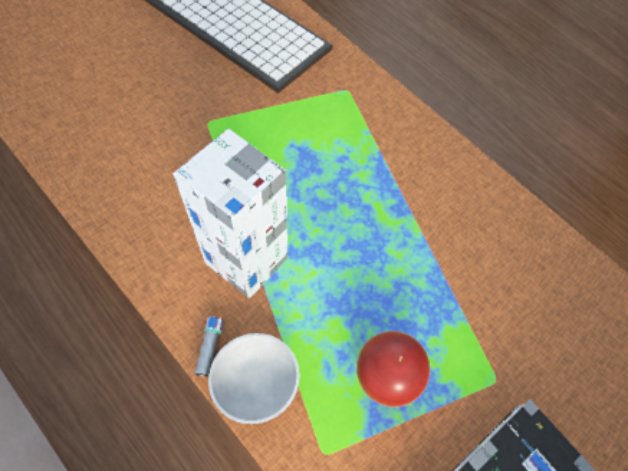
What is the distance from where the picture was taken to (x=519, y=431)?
52.9cm

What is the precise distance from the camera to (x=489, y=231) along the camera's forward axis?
0.68m

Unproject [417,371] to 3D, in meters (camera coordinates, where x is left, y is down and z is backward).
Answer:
(-0.107, 0.140, -0.519)

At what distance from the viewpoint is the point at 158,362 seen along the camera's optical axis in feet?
4.00

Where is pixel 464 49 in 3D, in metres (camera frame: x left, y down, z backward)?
(-0.534, -0.658, -1.763)

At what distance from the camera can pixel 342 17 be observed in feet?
5.93

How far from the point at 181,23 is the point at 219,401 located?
59.5cm

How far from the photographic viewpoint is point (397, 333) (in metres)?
0.54

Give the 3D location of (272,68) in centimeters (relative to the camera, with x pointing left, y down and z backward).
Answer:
(6.2, -25.5, -78.0)

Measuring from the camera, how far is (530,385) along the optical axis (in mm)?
584

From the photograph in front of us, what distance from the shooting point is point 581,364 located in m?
0.60

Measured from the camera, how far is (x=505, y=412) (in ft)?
1.87

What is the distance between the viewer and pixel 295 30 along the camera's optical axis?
0.82 m
